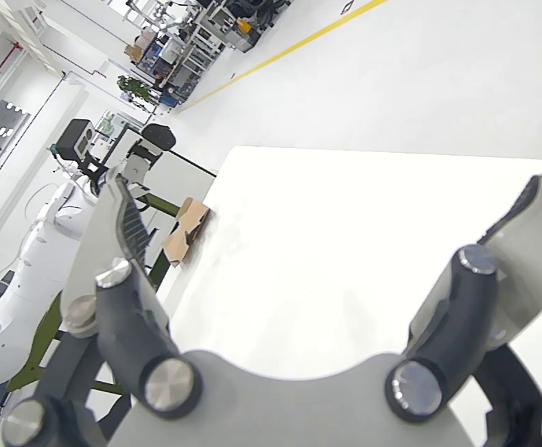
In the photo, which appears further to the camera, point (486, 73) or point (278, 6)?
point (278, 6)

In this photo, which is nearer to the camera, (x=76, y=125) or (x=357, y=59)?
(x=76, y=125)

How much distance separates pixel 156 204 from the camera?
114.5cm

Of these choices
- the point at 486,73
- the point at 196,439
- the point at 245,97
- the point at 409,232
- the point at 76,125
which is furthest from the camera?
the point at 245,97

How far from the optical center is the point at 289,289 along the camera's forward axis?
45.4 cm

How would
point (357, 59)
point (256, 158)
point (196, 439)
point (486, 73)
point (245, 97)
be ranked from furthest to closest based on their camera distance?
1. point (245, 97)
2. point (357, 59)
3. point (486, 73)
4. point (256, 158)
5. point (196, 439)

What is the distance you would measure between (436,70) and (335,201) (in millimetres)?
894

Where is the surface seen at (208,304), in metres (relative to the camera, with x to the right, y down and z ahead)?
(-0.108, 0.138, 0.632)

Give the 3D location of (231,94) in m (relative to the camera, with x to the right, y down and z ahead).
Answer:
(-0.354, -1.143, 2.786)

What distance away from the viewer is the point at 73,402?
0.270 feet

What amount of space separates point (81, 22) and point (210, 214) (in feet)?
14.510

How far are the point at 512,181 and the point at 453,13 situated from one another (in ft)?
3.831

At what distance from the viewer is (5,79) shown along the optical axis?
4.971 m

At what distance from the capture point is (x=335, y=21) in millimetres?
1746

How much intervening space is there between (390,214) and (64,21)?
4.908 meters

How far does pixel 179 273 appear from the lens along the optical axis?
803 mm

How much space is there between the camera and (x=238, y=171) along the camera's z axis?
29.83 inches

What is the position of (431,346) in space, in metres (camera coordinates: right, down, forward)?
(0.032, 0.024, 0.066)

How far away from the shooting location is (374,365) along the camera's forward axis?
0.066 meters

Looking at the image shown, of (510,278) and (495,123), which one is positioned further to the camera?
(495,123)

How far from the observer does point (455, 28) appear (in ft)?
3.202

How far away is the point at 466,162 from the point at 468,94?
790 millimetres
